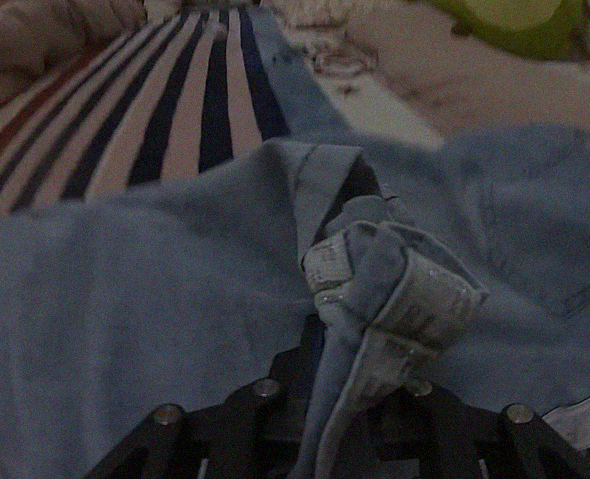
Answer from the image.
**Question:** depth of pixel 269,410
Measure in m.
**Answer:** 0.073 m

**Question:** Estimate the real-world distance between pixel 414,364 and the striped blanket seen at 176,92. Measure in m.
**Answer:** 0.465 m

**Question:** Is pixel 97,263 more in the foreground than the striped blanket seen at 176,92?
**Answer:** yes

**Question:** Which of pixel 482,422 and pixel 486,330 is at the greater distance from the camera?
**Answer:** pixel 486,330

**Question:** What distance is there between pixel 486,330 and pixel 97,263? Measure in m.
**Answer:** 0.193 m

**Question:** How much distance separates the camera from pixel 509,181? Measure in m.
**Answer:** 0.186 m

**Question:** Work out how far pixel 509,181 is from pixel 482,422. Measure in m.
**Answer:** 0.181 m

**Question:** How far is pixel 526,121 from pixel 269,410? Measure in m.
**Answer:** 0.326 m

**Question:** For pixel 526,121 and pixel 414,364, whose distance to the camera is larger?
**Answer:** pixel 526,121

